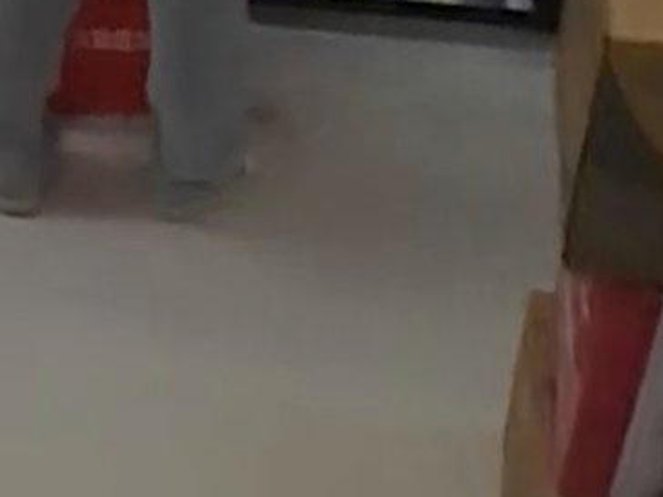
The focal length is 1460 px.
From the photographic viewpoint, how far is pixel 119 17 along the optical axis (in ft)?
6.043

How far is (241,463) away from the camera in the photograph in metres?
1.724

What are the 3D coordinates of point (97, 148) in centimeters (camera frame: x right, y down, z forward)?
(-30.0, -12.8, 185.2)

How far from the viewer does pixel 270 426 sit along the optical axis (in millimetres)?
1815

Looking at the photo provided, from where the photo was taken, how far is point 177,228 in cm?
183.0

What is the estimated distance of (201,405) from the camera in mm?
1854

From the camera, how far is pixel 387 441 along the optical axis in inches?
68.30

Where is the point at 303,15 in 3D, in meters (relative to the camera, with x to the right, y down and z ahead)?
(-0.040, -0.325, 2.040)

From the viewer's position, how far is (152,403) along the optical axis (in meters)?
1.872

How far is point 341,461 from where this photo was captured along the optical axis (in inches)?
67.82

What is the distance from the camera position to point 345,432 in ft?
5.764

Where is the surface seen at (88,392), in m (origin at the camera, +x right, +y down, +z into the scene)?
(-0.314, 0.187, 1.878)
